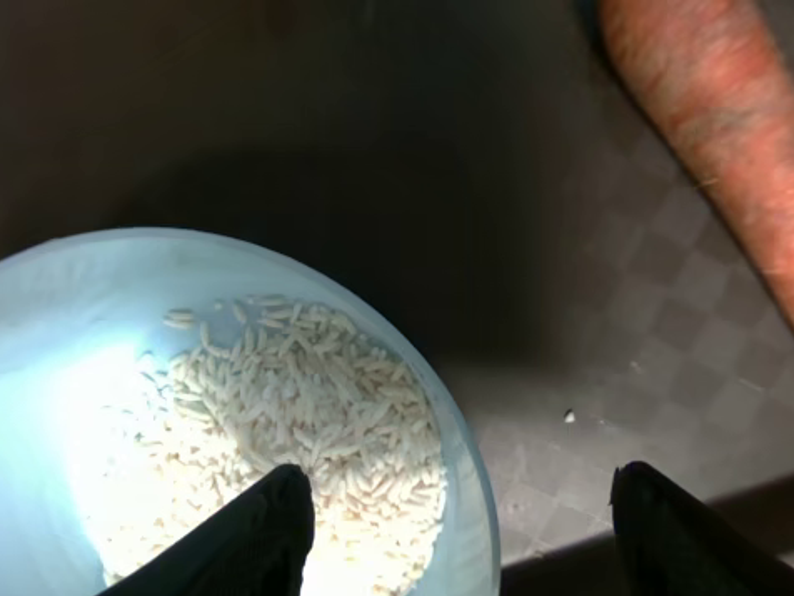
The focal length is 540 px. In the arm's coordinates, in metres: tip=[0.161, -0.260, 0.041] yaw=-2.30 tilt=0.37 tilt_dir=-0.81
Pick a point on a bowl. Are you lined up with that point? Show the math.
Bowl: pixel (37, 334)
Where the gripper would land: (449, 435)
Gap right in the picture ~ -0.087 m
Gap up in the picture ~ 0.024 m
Picture right, in the arm's axes = (cos(yaw), sin(yaw)) = (cos(-2.30), sin(-2.30)) = (-0.666, -0.746)
Picture up, in the arm's axes = (-sin(yaw), cos(yaw)) = (0.746, -0.666)
Move = gap right * picture right + gap up * picture up = -0.087 * (-0.666, -0.746) + 0.024 * (0.746, -0.666) = (0.076, 0.049) m
Target = tip + move = (0.161, -0.260) + (0.076, 0.049) = (0.237, -0.211) m
Distance to move = sqrt(0.076**2 + 0.049**2) = 0.090 m
Lined up (within 0.02 m)? 0.090 >= 0.02, so no
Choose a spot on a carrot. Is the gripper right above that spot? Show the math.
Carrot: pixel (693, 49)
Where the gripper would land: (449, 435)
Gap right in the picture ~ 0.047 m
Gap up in the picture ~ 0.082 m
Picture right, in the arm's axes = (cos(yaw), sin(yaw)) = (cos(-2.30), sin(-2.30)) = (-0.666, -0.746)
Picture up, in the arm's axes = (-sin(yaw), cos(yaw)) = (0.746, -0.666)
Move = gap right * picture right + gap up * picture up = 0.047 * (-0.666, -0.746) + 0.082 * (0.746, -0.666) = (0.030, -0.090) m
Target = tip + move = (0.161, -0.260) + (0.030, -0.090) = (0.191, -0.350) m
Distance to move = sqrt(0.030**2 + (-0.090)**2) = 0.095 m
Lined up (within 0.02 m)? 0.095 >= 0.02, so no
